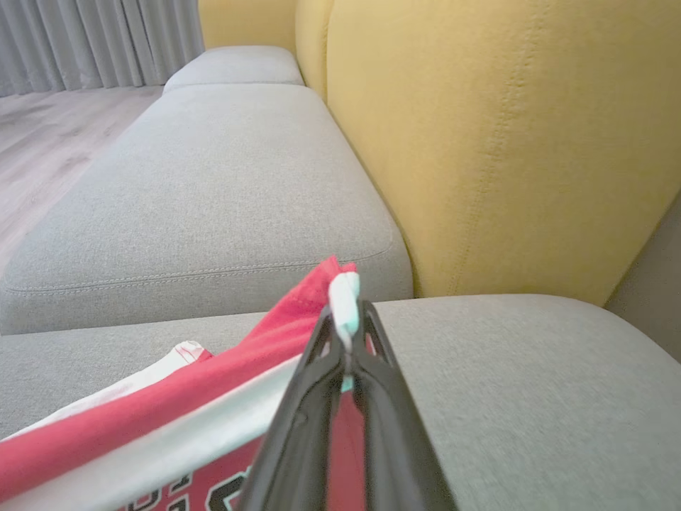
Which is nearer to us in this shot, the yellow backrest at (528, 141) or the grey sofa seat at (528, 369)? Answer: the grey sofa seat
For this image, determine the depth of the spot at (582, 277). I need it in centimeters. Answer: approximately 47.4 cm
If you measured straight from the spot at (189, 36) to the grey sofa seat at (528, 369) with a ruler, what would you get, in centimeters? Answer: approximately 356.5 cm
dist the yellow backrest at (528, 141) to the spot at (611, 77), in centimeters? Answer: approximately 8.9 cm
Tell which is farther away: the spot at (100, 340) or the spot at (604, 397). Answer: the spot at (100, 340)
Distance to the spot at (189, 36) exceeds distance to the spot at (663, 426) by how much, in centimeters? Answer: approximately 273.9 cm
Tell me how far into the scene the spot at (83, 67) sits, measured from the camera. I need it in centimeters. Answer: approximately 293.5 cm
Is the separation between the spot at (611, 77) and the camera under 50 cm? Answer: yep
